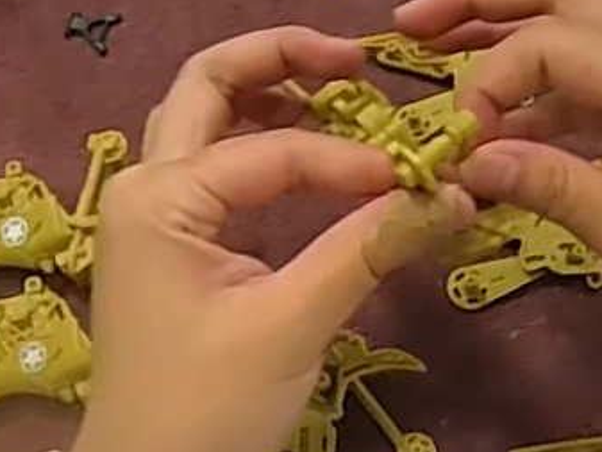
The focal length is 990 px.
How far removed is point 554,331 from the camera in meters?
0.362

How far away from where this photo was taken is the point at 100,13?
42.4 centimetres

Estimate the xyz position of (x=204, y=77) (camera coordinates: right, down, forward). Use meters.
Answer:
(-0.025, -0.039, 0.263)

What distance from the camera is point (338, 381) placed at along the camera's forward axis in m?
0.351

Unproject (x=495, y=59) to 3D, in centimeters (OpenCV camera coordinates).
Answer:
(4.8, -4.1, 24.1)

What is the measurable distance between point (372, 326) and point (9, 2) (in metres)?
0.211

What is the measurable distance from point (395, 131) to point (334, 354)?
11.6cm

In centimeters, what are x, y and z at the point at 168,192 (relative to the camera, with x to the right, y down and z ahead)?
(-3.1, -0.8, 23.5)

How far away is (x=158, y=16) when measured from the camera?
422mm

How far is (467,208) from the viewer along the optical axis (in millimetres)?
236

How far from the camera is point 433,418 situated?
349mm

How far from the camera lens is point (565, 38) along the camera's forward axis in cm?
23.6

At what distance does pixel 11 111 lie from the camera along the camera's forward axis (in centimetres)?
41.1

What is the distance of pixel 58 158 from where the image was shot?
0.399 metres

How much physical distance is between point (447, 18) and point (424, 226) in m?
0.064
